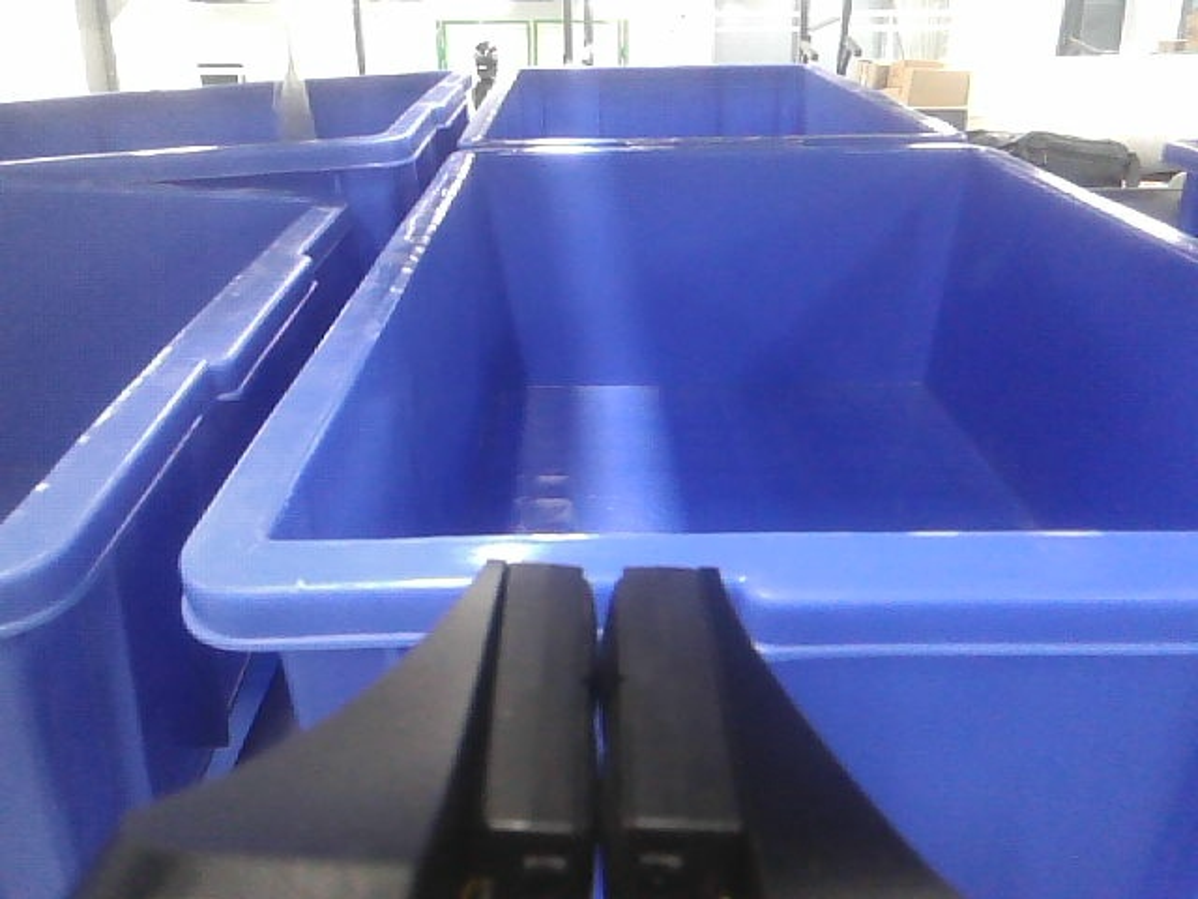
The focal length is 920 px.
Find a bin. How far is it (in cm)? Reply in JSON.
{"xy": [693, 102], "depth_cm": 101.0}
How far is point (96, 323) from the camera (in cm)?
51.8
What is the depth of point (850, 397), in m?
0.64
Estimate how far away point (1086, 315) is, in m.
0.46
